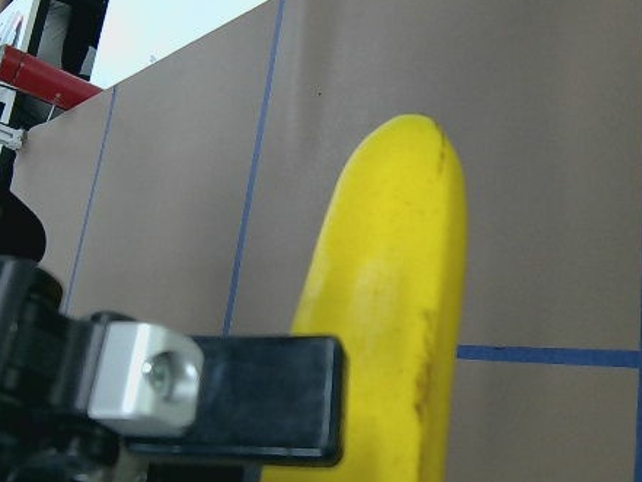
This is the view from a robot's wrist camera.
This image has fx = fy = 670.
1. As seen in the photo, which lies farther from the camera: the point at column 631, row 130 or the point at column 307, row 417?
The point at column 631, row 130
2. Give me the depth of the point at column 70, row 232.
About 102.9cm
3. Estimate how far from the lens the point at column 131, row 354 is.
About 9.9cm
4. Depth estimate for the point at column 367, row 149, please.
About 18.0cm
